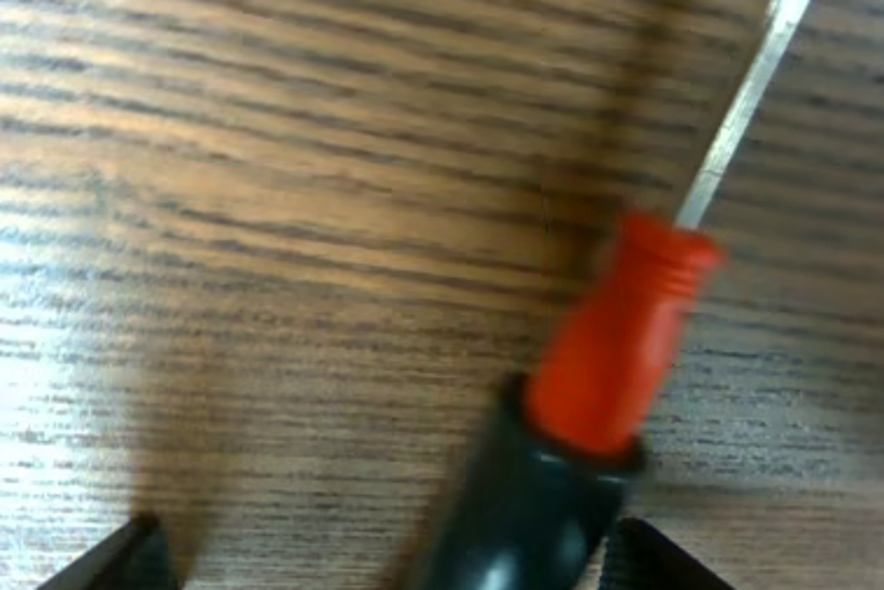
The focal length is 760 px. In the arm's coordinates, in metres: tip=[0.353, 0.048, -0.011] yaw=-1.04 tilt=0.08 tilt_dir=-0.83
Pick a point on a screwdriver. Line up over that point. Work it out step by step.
Screwdriver: at (556, 462)
Spot straight below the gripper: (384, 532)
Offset right in the image ≈ 0.018 m
Offset up in the image ≈ 0.019 m
Image right, in the arm's axes = (cos(yaw), sin(yaw)) = (cos(-1.04), sin(-1.04)) = (0.506, -0.862)
Image up, in the arm's axes = (-sin(yaw), cos(yaw)) = (0.862, 0.506)
Move = offset right * image right + offset up * image up = 0.018 * (0.506, -0.862) + 0.019 * (0.862, 0.506) = (0.025, -0.006) m
Goal = tip + move = (0.353, 0.048) + (0.025, -0.006) = (0.378, 0.042) m
Distance to move = sqrt(0.025^2 + (-0.006)^2) = 0.026 m
Lined up to begin with (within 0.02 m)? 0.026 >= 0.02, so no
